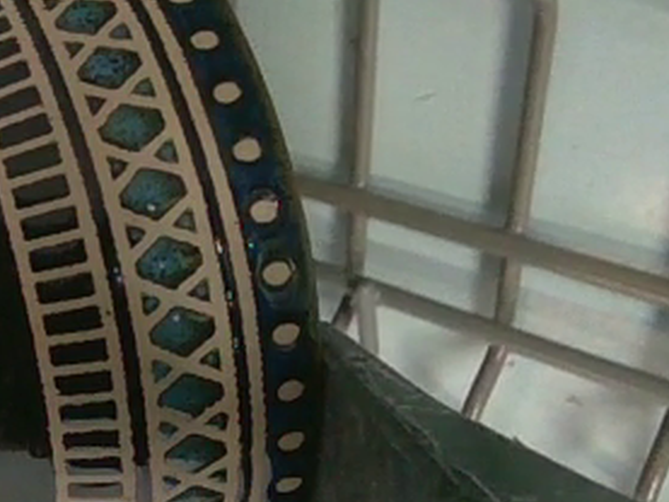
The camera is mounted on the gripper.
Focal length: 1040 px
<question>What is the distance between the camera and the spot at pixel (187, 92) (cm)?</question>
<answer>Depth: 11.8 centimetres.</answer>
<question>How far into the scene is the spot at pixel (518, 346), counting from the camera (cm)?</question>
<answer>I'd estimate 18.8 centimetres.</answer>
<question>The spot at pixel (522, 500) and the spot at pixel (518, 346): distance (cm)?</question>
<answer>Roughly 10.2 centimetres in a straight line.</answer>
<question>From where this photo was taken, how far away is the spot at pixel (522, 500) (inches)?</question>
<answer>Its depth is about 3.4 inches.</answer>
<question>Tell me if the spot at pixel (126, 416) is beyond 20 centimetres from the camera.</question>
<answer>No</answer>
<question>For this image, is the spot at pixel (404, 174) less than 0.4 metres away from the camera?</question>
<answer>Yes</answer>
